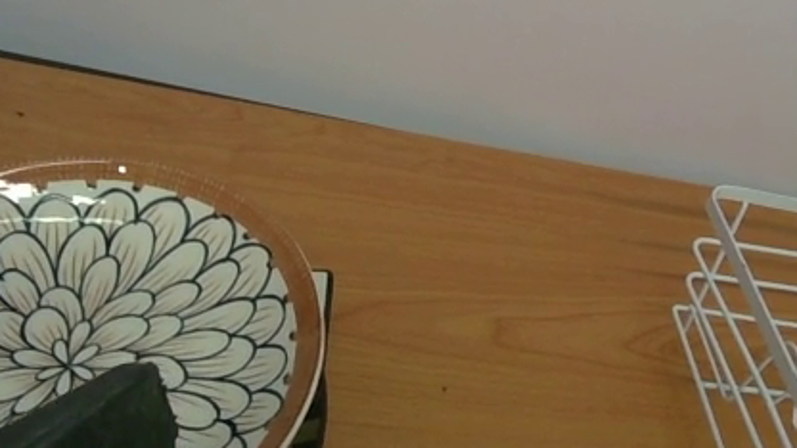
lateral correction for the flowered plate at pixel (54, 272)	left
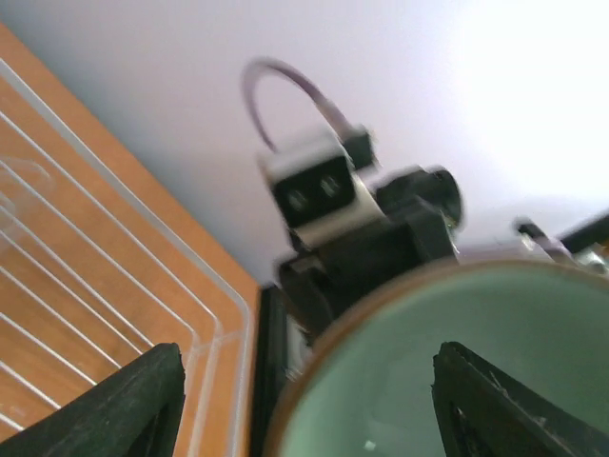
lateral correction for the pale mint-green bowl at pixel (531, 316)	right
